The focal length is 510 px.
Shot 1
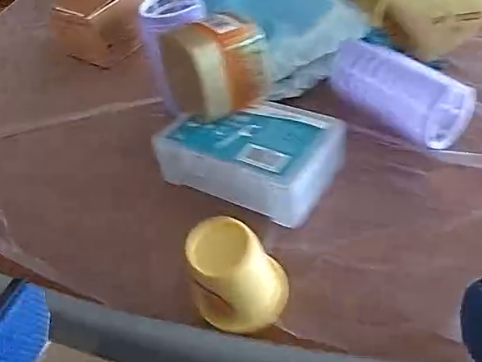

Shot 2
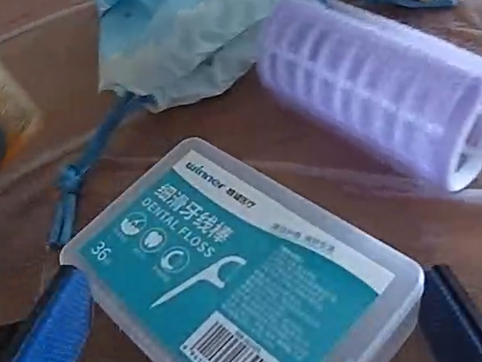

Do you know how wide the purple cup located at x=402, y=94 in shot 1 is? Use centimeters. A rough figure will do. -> Roughly 4 centimeters.
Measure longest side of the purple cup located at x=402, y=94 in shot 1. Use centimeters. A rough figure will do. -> It's 8 centimeters long.
